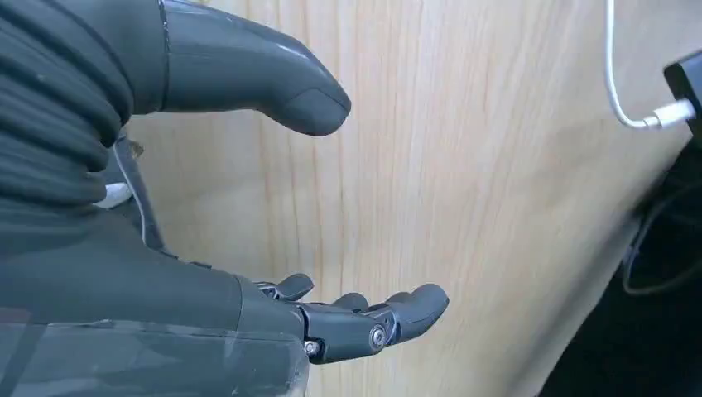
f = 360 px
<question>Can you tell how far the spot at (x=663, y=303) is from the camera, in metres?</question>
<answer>The spot at (x=663, y=303) sits about 0.376 metres away.</answer>
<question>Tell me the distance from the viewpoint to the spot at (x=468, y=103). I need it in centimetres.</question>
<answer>About 21.3 centimetres.</answer>
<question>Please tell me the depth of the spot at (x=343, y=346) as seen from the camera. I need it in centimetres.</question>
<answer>10.7 centimetres from the camera.</answer>
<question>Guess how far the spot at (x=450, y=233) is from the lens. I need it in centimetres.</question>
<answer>It's roughly 27.2 centimetres from the lens.</answer>
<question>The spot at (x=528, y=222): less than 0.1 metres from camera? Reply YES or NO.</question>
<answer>NO</answer>
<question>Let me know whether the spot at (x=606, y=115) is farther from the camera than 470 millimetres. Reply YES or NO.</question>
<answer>NO</answer>
